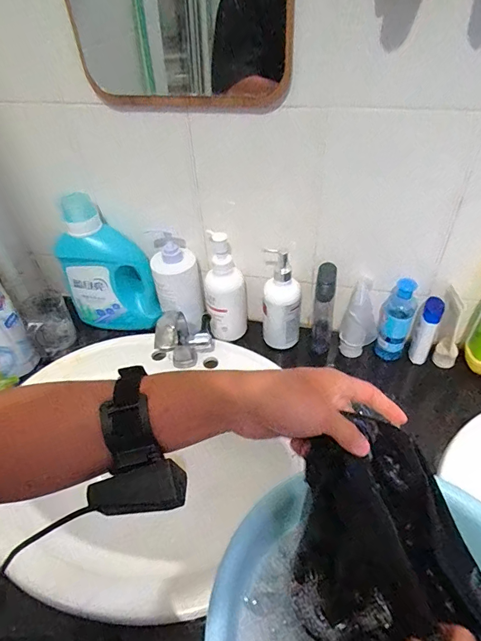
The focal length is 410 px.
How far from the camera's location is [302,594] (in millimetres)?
455

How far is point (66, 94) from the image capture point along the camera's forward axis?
0.658 meters

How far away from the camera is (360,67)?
1.659 ft

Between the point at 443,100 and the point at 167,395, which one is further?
the point at 443,100

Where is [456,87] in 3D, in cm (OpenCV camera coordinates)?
(26.3, -28.3, 49.9)

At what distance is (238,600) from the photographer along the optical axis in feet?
1.394

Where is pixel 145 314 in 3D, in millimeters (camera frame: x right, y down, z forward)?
(-193, -12, 829)

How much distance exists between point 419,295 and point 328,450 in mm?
458

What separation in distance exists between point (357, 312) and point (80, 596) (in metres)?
0.553

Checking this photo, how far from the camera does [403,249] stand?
2.188 ft

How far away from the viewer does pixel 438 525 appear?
40.0 cm

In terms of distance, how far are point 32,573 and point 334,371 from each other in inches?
18.74

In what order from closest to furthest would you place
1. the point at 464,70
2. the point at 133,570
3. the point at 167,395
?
the point at 167,395 < the point at 464,70 < the point at 133,570

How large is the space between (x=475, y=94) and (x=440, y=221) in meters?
0.177

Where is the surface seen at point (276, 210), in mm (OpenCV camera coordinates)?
(59, -183, 681)

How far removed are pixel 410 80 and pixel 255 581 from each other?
2.030 feet

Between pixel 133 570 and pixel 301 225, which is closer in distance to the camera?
pixel 133 570

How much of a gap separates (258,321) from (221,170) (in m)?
0.298

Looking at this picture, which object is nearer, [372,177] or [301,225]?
[372,177]

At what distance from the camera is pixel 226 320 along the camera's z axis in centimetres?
78.0

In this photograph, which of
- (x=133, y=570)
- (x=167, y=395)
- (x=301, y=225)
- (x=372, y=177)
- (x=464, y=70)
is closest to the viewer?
(x=167, y=395)

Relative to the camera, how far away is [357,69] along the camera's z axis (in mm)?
507

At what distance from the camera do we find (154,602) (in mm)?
494
